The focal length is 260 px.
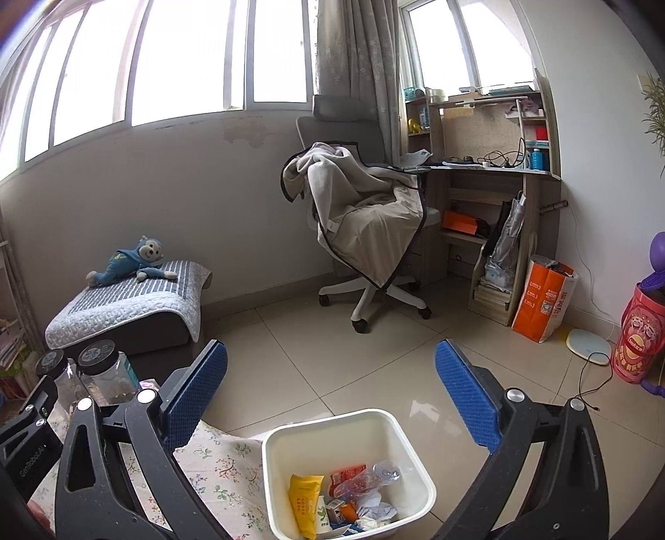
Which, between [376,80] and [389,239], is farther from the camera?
[376,80]

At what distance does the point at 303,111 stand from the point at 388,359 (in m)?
1.304

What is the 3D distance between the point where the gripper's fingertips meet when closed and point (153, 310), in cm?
63.7

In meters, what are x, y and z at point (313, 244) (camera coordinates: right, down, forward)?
(-0.111, -0.158, 1.465)

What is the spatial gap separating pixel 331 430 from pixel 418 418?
1.257 feet

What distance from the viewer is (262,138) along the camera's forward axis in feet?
3.770

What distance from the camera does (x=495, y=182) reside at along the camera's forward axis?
113.4cm

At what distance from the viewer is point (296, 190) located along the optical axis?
1127 mm

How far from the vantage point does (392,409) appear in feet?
2.216

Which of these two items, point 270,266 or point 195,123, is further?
point 270,266

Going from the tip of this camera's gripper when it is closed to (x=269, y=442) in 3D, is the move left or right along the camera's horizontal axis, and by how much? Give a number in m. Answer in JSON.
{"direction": "left", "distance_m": 0.103}

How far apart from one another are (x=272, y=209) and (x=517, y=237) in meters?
1.173

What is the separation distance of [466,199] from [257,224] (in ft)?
3.889

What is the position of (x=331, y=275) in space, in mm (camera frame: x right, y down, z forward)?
(-9, 21, 1564)

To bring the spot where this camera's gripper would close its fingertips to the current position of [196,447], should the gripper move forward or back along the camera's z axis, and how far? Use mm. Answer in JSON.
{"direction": "forward", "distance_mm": 177}

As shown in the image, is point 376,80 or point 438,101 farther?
point 438,101

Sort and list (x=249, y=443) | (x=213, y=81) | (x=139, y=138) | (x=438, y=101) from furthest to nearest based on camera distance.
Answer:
(x=438, y=101) > (x=213, y=81) > (x=139, y=138) > (x=249, y=443)

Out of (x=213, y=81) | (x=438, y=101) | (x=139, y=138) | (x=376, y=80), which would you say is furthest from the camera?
(x=438, y=101)

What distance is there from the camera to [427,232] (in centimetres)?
138.7

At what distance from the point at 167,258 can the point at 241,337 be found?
0.530m

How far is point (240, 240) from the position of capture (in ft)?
4.056

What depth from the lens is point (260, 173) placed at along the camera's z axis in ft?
3.937

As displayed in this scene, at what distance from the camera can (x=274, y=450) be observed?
1.100ft

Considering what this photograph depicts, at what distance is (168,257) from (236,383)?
2.291ft

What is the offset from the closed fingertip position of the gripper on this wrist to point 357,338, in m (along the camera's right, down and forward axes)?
(0.102, 0.244, 0.917)

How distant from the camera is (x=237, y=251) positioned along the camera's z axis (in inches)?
49.00

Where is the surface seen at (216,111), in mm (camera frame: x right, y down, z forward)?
(-575, -789, 988)
